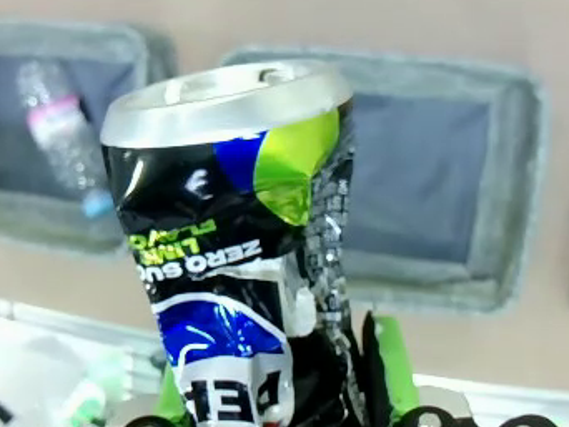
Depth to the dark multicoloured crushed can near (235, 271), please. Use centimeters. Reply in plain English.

From the viewpoint of this photo, the dark multicoloured crushed can near (235, 271) is 10.3 centimeters away.

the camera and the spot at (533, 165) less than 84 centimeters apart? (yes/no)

Yes.

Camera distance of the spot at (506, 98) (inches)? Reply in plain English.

The depth of the spot at (506, 98) is 21.3 inches.

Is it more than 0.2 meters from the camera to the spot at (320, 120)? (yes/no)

No.

